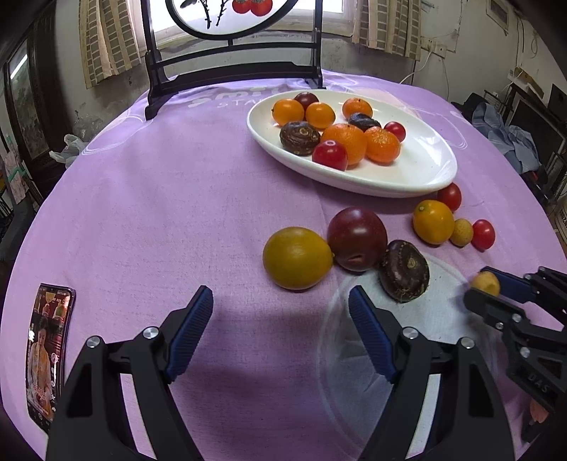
Versus the dark brown wrinkled fruit at (402, 269), is the white plate at (426, 164) closer or farther in camera depth?
Farther.
Relative to where the white plate at (426, 164) is, is the yellow-green fruit at (298, 258) farther from the lens or closer to it?
Closer.
Answer down or up: on screen, which way is the yellow-green fruit at (298, 258) from the white plate at (426, 164)?
Down.
Is the yellow-green fruit at (298, 258) more than 2.4 centimetres in width? (Y/N)
Y.
